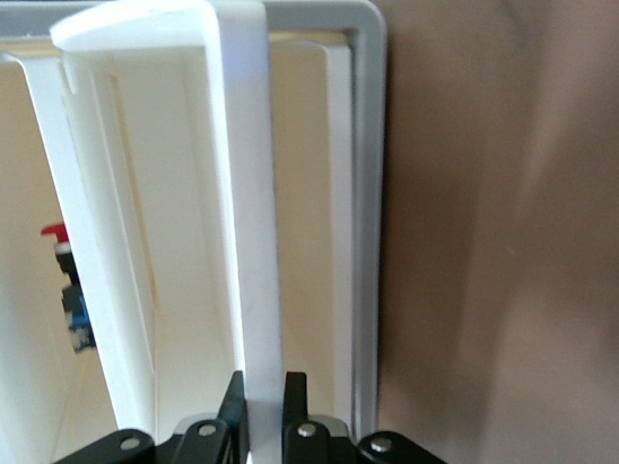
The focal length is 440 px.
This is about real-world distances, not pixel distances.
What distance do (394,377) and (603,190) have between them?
0.568ft

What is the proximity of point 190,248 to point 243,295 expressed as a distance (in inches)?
16.83

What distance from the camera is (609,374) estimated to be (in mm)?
125

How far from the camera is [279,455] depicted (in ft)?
0.458

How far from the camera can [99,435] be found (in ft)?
0.961

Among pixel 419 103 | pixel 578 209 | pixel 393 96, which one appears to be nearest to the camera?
pixel 578 209

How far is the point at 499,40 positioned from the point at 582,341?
0.334 feet

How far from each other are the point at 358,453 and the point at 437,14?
0.168 metres

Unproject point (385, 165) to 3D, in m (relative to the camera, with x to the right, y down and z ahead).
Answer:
(0.041, -0.036, 0.241)

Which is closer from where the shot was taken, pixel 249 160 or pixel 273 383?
pixel 249 160

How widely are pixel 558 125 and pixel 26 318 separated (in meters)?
0.299

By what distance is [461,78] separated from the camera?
0.568ft

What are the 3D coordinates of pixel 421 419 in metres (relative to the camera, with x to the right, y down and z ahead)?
(0.061, 0.101, 0.234)

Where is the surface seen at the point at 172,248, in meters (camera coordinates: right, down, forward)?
(-0.167, 0.021, 0.527)

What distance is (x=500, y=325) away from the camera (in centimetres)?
16.7

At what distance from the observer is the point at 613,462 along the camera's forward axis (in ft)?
0.416

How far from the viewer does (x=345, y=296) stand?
0.864 feet

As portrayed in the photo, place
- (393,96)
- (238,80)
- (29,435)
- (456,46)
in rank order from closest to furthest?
(238,80) → (456,46) → (393,96) → (29,435)

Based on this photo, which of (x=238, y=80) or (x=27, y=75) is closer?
(x=238, y=80)

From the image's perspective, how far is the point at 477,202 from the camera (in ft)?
0.565

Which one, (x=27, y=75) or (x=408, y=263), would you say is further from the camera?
(x=408, y=263)

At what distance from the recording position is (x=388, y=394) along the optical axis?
272mm

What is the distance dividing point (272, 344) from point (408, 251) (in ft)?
0.386
